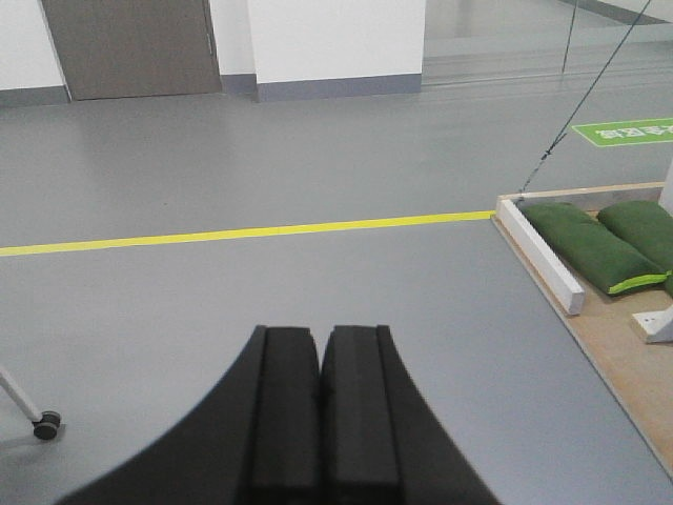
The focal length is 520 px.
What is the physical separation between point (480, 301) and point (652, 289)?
1.521 feet

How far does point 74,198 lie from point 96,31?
136.8cm

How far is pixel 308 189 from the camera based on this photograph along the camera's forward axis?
6.809ft

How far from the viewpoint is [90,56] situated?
120.92 inches

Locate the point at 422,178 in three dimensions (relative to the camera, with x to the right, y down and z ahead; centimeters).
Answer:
(39.7, -20.8, 210.5)

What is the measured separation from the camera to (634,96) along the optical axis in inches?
109.18

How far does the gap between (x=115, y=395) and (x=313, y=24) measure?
7.254 feet

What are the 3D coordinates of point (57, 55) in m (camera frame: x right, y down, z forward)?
(-1.548, -1.014, 3.054)

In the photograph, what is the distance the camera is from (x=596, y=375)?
1.216 metres

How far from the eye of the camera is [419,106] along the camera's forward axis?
110.82 inches

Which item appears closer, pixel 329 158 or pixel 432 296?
pixel 432 296

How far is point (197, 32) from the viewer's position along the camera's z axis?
3.021 meters

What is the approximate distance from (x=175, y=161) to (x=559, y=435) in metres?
1.878

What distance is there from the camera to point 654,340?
4.162 ft

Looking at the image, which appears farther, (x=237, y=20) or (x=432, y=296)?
(x=237, y=20)

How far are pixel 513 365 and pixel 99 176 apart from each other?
1.844m

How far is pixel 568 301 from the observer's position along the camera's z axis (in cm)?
135.8

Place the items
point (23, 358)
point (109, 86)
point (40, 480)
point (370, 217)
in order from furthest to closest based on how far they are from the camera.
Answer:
1. point (109, 86)
2. point (370, 217)
3. point (23, 358)
4. point (40, 480)

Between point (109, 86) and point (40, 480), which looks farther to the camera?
point (109, 86)

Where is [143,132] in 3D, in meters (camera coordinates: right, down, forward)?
(-0.932, -0.505, 2.707)

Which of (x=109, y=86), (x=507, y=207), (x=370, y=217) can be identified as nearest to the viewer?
(x=507, y=207)

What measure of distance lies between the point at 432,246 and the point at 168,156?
1363 millimetres

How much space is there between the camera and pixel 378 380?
0.362 feet
